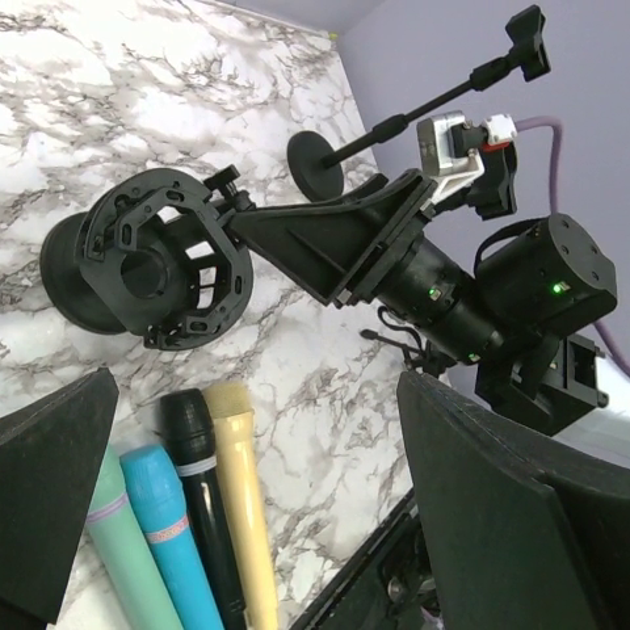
claw tip to the microphone at pixel (116, 534) distance:
0.291m
